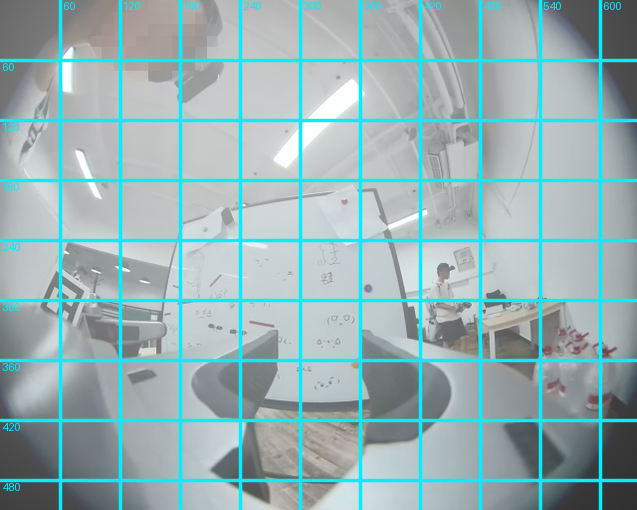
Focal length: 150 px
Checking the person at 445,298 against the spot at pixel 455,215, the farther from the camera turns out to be the spot at pixel 455,215.
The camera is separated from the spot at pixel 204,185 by 244.1 centimetres.
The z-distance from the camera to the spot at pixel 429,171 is 218.2 centimetres.
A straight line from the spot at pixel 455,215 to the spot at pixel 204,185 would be 615.7 centimetres long.
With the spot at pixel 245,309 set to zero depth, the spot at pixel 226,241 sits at 12.9 centimetres.
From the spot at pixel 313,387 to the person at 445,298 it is 200.6 centimetres.
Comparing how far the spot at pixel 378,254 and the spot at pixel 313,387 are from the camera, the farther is the spot at pixel 378,254.
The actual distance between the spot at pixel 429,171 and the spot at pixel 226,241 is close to 329.8 centimetres.
